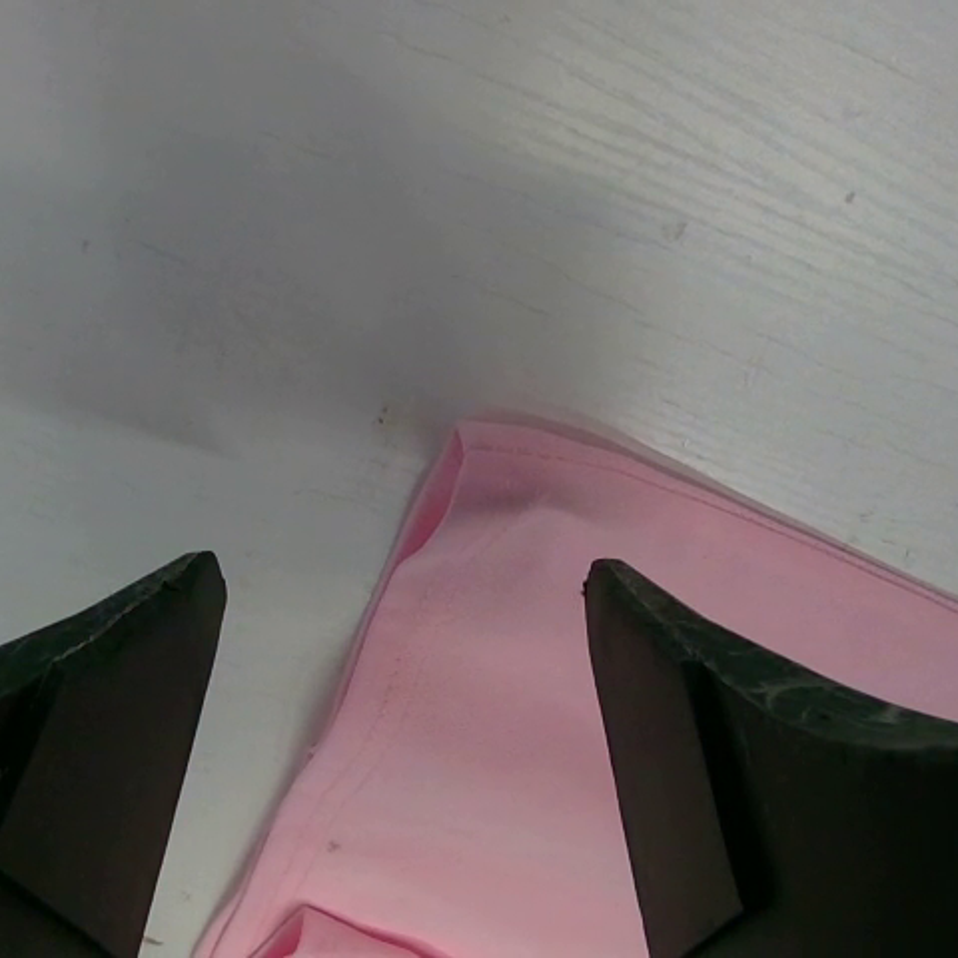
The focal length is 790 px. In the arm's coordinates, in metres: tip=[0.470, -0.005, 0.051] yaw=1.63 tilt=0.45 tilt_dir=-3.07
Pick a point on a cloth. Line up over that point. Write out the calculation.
Cloth: at (446, 827)
Going straight down, the gripper lands at: (406, 502)
Error right in the picture ≈ 0.010 m
Error up in the picture ≈ -0.107 m
Picture right, in the arm's axes = (cos(yaw), sin(yaw)) = (cos(1.63), sin(1.63)) = (-0.059, 0.998)
Picture up, in the arm's axes = (-sin(yaw), cos(yaw)) = (-0.998, -0.059)
Move = error right × picture right + error up × picture up = 0.010 × (-0.059, 0.998) + (-0.107) × (-0.998, -0.059) = (0.106, 0.016) m
New position = tip + move = (0.470, -0.005) + (0.106, 0.016) = (0.576, 0.011) m
Length of the move = √(0.106² + 0.016²) = 0.107 m
Lined up before the move (within 0.02 m)? 0.107 ≥ 0.02, so no
